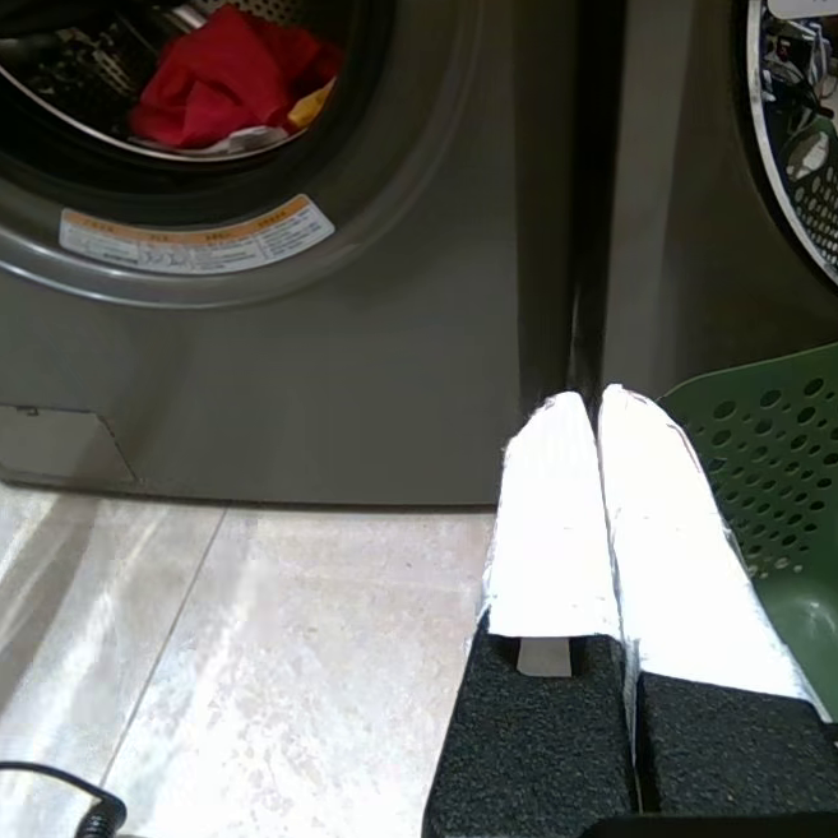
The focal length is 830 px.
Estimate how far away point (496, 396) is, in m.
0.773
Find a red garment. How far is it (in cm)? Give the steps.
Pixel: (236, 69)
Endpoints: (184, 36), (269, 125)
Size in the image = sqrt((269 - 184)^2 + (125 - 36)^2) = 123 px
Real size: about 10.3 cm
Depth = focal length * real size / size in the image = 830 * 10.3 / 123 = 69.5 cm
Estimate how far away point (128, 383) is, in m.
0.783
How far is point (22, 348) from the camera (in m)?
0.762
